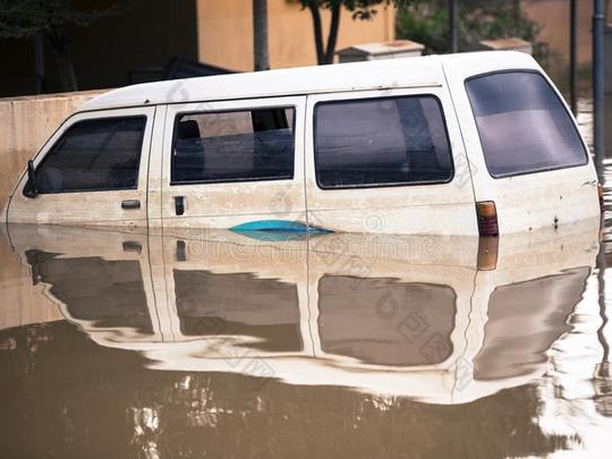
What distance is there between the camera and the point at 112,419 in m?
6.37

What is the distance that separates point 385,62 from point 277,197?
119 cm

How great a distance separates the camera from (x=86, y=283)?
9.30 metres

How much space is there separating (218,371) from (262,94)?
2.93m

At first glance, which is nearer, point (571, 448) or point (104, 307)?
point (571, 448)

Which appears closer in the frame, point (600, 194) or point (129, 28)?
point (600, 194)

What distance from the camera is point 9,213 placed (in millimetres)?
10527

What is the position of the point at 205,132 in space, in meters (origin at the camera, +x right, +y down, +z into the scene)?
(-0.71, -0.69, 9.66)

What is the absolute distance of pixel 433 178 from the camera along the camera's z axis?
29.2 ft

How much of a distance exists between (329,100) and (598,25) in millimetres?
9546

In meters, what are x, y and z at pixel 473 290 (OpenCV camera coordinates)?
(1.04, 0.38, 8.45)

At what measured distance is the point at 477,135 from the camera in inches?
345

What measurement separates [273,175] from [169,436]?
11.9 feet

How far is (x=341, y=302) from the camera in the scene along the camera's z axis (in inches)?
329

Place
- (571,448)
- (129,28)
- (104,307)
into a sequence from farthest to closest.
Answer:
1. (129,28)
2. (104,307)
3. (571,448)

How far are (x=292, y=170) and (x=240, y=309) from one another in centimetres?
137

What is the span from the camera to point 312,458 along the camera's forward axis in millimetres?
5691

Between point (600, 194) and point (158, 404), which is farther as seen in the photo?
point (600, 194)

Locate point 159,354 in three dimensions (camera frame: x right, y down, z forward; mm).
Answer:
(-798, 678, 7421)

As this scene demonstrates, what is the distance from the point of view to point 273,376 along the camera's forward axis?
686 cm

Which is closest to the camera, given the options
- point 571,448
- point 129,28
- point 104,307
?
point 571,448

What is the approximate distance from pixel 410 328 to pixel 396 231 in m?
1.55

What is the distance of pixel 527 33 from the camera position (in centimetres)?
3258
